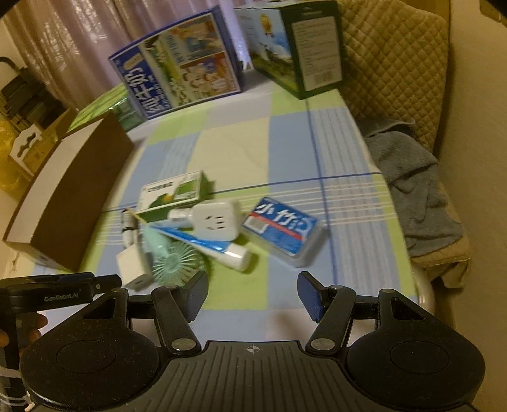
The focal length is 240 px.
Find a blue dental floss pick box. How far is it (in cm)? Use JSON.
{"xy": [291, 234], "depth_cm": 25.2}
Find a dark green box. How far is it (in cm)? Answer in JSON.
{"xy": [293, 39], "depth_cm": 32.7}
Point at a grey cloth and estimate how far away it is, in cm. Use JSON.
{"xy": [407, 166], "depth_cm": 52.0}
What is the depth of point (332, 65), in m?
0.389
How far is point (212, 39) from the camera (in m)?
0.391
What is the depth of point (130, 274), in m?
0.283
